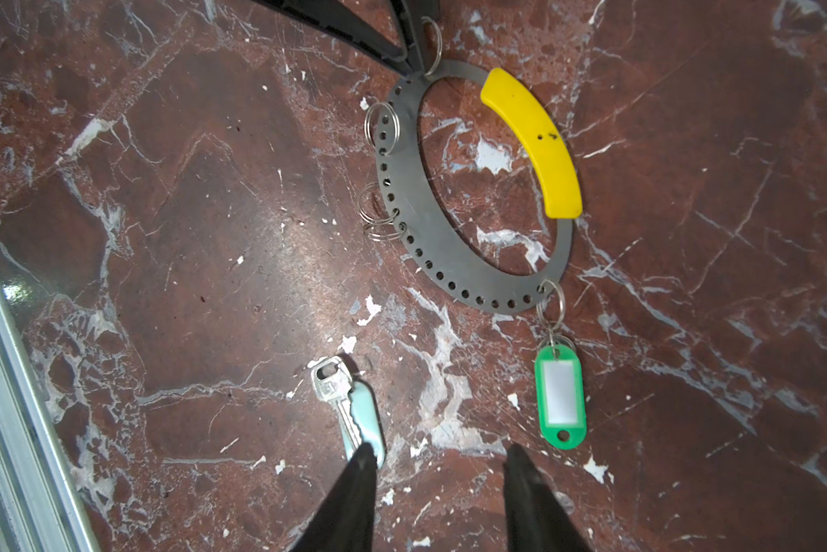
Approaching the silver key at column 330, row 373 to sweep it apart from the green tag at column 562, row 412: come at it from the left or right, in camera terms?
right
Which direction word would mislead someone about where the silver key at column 330, row 373 is relative to the yellow segment, right or left?
right
